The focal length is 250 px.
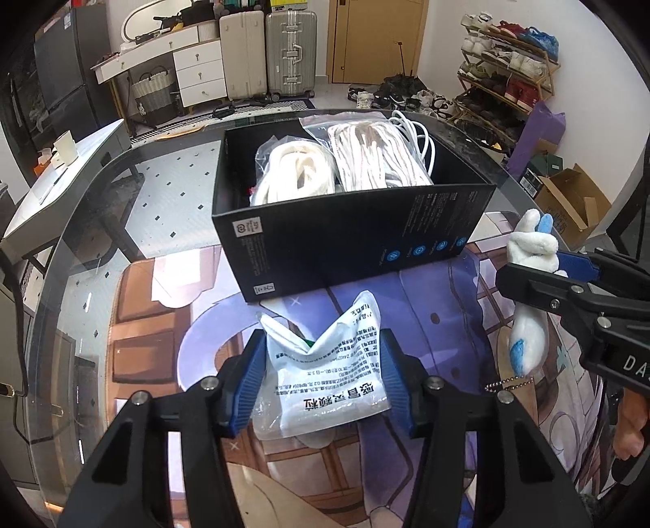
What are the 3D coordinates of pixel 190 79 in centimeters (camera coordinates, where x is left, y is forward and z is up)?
(91.0, 114.5, 130.1)

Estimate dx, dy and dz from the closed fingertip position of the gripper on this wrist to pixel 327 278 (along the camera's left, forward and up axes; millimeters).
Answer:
(-3, 27, 30)

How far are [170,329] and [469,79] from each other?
1909 mm

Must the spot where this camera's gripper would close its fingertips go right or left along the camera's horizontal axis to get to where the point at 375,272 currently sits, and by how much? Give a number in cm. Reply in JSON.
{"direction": "right", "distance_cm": 3.6}

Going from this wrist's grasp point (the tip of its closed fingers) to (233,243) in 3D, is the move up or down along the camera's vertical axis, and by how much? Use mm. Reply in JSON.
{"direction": "up", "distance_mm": 47}

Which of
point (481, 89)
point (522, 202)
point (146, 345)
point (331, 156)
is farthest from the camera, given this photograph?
point (481, 89)

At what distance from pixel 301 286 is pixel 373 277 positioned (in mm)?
51

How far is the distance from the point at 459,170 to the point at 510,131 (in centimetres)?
146.3

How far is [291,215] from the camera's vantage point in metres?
0.110

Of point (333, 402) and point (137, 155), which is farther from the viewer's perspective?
point (137, 155)

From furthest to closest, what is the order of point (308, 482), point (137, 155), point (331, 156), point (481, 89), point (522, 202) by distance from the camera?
point (481, 89) > point (137, 155) > point (522, 202) > point (331, 156) > point (308, 482)

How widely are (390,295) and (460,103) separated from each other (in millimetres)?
1848

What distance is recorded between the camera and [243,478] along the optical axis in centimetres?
9.6

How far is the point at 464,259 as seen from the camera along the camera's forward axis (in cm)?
18.9

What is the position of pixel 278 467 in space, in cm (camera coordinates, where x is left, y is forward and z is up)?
(2.4, 10.3, -10.7)

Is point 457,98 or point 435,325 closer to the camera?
point 435,325

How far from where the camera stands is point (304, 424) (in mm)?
97

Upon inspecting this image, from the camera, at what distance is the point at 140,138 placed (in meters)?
1.249

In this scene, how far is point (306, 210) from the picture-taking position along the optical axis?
4.36 inches

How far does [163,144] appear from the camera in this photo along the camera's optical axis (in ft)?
1.051

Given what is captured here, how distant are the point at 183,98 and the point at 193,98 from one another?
0.251 feet

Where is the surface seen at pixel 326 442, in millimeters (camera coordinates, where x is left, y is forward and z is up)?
(-2, 112, -94)

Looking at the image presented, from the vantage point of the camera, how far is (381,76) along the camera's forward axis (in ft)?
5.876

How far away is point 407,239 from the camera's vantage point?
14.8 centimetres

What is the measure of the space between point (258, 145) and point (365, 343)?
0.168 meters

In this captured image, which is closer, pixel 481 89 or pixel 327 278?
pixel 327 278

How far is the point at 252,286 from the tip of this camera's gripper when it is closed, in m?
0.050
